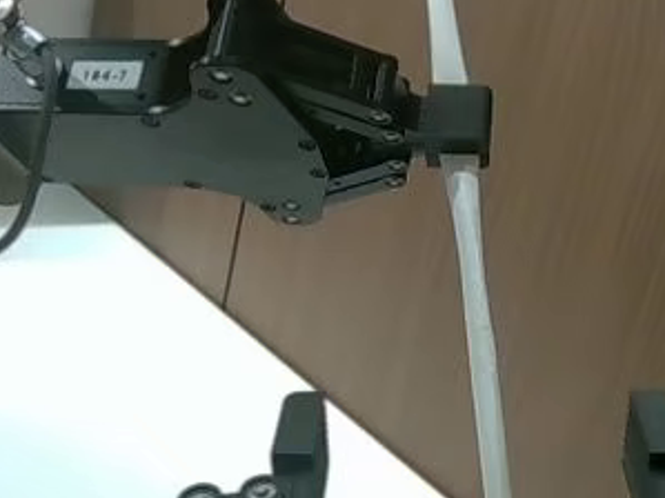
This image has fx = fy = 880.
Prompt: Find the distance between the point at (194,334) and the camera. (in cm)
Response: 72.5 cm

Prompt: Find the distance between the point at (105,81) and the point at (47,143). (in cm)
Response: 3.0 cm

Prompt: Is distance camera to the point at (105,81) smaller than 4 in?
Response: no

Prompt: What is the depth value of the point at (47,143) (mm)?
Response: 261 mm

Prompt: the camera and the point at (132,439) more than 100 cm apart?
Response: no

